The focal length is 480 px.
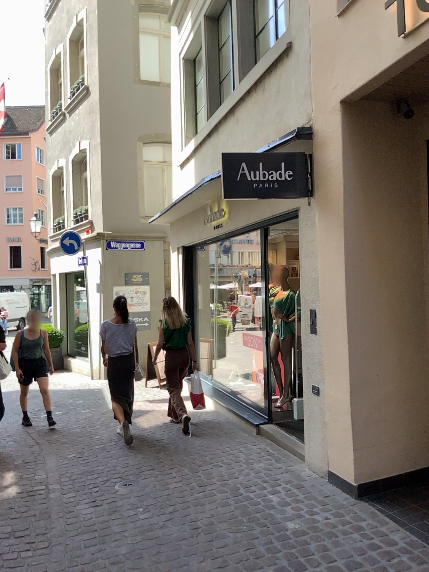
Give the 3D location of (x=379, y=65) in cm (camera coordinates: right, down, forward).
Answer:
(101, -135, 293)

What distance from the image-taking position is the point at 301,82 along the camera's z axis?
13.2ft

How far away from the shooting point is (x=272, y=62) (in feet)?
13.8

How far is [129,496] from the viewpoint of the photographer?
3.71 m

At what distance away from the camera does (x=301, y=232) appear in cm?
392

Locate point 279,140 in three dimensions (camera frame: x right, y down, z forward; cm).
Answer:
(52, -118, 390)

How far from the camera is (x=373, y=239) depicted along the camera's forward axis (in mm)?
3537

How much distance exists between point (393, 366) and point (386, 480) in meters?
0.85

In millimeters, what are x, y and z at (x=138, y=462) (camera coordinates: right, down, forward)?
(-727, 1686, 4496)

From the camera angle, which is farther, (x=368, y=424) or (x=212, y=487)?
(x=212, y=487)

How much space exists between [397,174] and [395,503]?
7.75 feet

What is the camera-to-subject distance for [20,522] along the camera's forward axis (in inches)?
132

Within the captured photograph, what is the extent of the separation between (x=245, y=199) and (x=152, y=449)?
2.74 m

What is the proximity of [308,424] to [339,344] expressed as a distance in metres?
0.86

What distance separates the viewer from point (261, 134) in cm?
434

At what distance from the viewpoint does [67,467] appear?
4445 millimetres

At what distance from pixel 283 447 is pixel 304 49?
360 centimetres

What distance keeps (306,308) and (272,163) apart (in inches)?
48.2

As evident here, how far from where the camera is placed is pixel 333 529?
9.65ft
